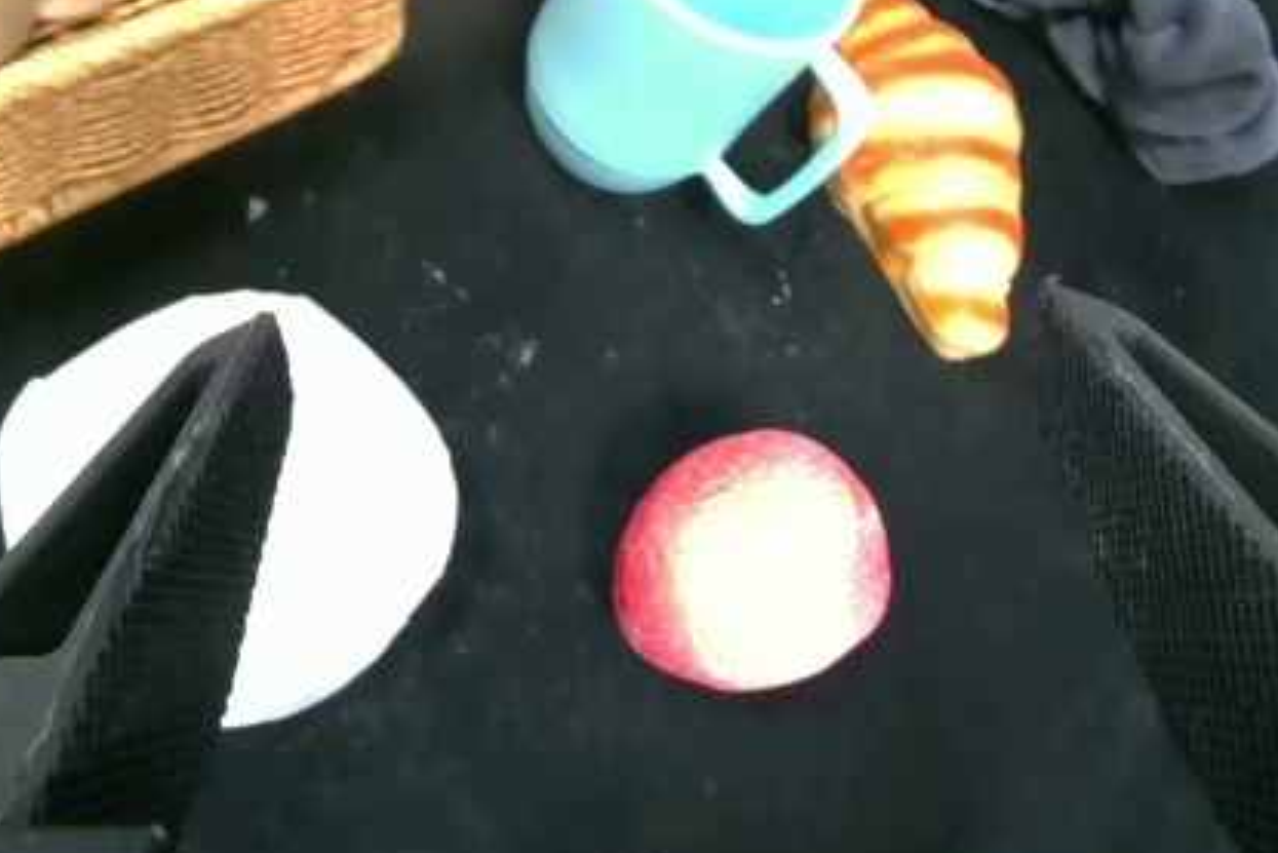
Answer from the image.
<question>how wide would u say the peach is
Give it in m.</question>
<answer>I'd estimate 0.072 m.</answer>
